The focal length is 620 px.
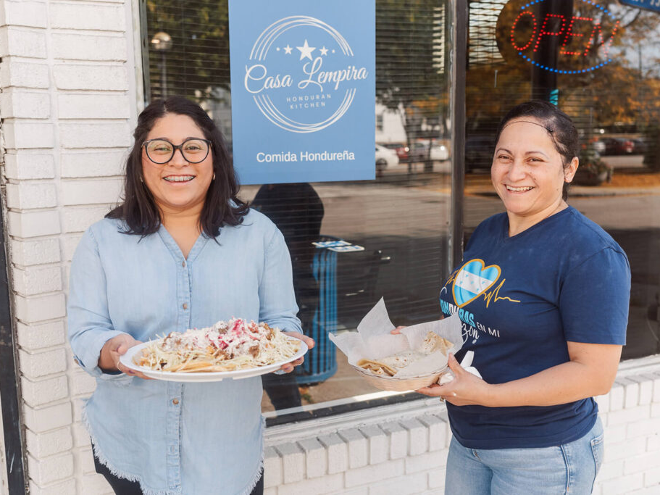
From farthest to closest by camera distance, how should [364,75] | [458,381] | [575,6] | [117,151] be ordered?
[575,6], [364,75], [117,151], [458,381]

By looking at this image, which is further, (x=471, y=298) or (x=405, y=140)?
(x=405, y=140)

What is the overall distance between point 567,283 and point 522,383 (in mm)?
301

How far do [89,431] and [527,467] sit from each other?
1402 mm

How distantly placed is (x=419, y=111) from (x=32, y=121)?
1798mm

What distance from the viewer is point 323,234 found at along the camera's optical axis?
3.07m

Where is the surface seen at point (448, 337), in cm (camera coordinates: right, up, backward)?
(37, -28, -194)

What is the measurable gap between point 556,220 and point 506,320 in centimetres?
33

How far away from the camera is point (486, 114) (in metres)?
3.38

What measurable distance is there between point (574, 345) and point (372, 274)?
5.22 ft

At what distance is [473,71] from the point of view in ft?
10.8

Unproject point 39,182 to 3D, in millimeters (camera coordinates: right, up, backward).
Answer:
(-1104, 248, -2336)

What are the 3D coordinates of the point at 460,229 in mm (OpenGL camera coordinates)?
(693, 96, -3304)

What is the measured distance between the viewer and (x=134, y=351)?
1.73 meters

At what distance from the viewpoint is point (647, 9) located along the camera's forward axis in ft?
12.6

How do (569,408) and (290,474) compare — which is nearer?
(569,408)

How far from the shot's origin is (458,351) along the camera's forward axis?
2.04m

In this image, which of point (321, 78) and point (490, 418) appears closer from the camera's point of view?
point (490, 418)

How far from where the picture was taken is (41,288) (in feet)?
7.84

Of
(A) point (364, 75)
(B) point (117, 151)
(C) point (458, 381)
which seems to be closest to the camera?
(C) point (458, 381)

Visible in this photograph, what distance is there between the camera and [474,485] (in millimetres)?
2019

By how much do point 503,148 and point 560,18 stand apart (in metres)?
2.14

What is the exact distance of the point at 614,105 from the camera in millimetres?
3931
